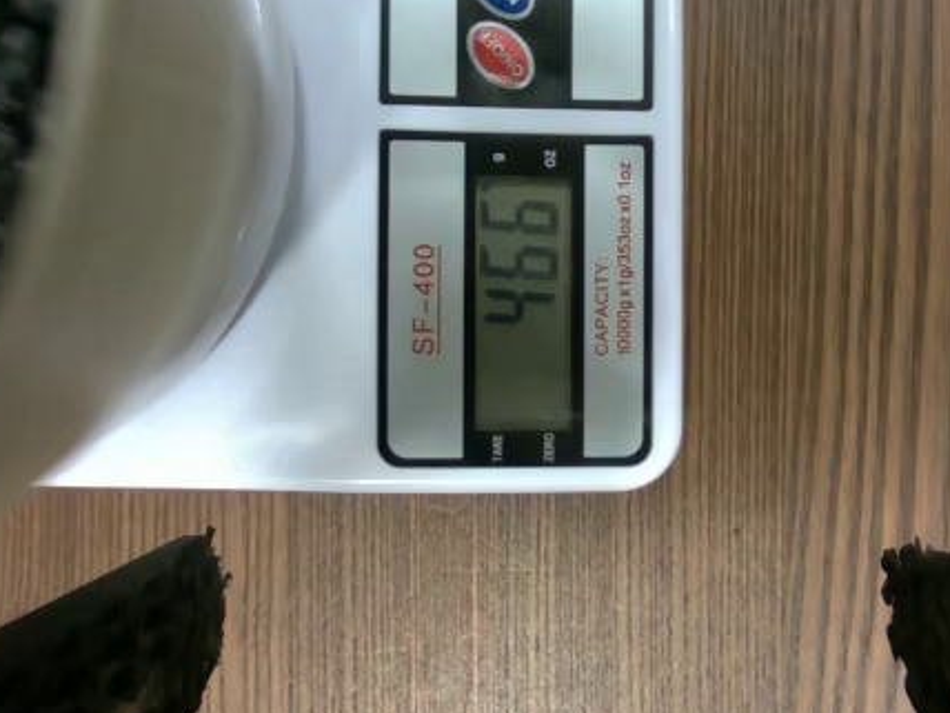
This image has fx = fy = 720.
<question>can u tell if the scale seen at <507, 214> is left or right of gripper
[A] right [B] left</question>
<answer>[B] left</answer>
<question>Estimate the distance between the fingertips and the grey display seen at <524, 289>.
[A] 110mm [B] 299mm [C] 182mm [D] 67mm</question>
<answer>[D] 67mm</answer>
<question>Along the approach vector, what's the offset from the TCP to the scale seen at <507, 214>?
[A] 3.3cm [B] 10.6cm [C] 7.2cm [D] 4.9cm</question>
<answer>[C] 7.2cm</answer>
